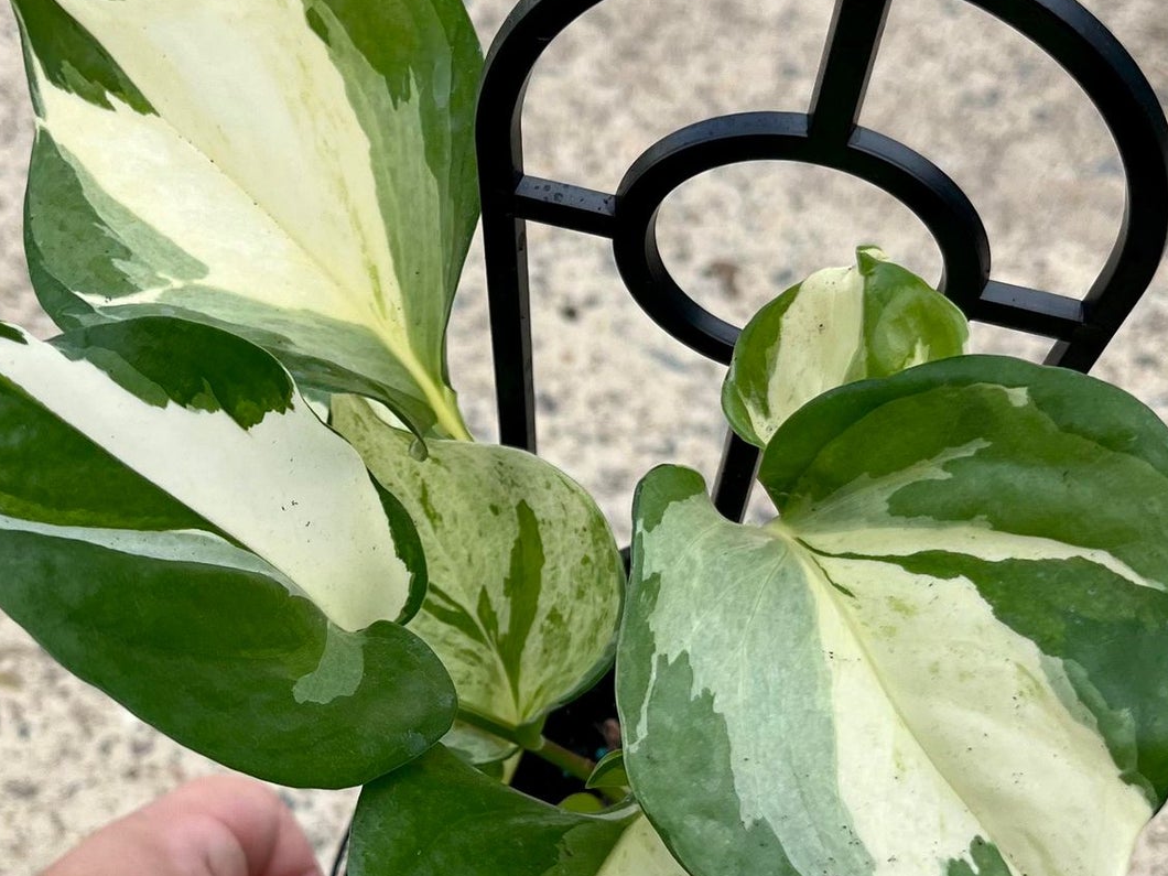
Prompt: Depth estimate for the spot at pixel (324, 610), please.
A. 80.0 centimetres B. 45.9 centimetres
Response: B

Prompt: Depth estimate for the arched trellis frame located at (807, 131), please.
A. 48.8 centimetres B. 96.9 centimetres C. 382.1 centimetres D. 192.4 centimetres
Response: A

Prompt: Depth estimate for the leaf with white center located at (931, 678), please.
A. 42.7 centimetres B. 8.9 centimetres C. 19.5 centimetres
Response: A

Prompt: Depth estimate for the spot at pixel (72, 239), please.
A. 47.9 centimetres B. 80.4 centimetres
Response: A

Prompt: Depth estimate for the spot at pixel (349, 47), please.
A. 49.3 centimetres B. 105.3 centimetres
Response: A

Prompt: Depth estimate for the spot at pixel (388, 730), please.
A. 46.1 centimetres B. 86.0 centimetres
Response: A

